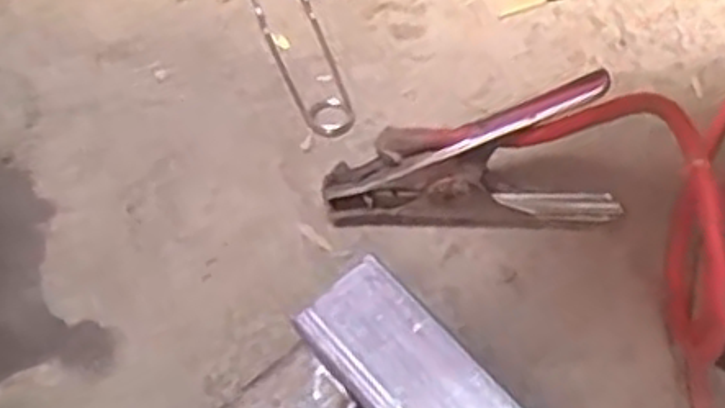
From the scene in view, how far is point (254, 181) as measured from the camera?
0.570 m

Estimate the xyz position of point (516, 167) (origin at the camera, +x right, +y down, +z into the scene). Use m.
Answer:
(0.092, -0.021, 0.561)

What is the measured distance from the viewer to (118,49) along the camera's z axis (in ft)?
2.113

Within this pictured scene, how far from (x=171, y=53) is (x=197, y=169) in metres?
0.099

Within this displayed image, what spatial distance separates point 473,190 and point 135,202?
7.63 inches

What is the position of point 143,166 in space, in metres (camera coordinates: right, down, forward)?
(-0.125, -0.021, 0.581)

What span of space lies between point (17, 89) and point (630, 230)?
0.381 metres

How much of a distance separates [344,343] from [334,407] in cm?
3.1

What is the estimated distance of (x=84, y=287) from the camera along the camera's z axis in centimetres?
53.5

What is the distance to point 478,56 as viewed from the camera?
0.617 m

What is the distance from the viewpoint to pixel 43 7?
0.663 metres

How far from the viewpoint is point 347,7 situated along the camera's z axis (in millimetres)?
653

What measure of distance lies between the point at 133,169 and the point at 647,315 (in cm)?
30.5

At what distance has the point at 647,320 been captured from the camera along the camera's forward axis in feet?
1.621

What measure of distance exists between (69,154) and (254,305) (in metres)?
0.154

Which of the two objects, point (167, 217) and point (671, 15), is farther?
point (671, 15)

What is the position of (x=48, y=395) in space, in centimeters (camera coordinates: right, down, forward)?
(-15.3, 9.5, 49.8)

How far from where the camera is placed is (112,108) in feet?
2.004

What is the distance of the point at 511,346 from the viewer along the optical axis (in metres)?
0.498
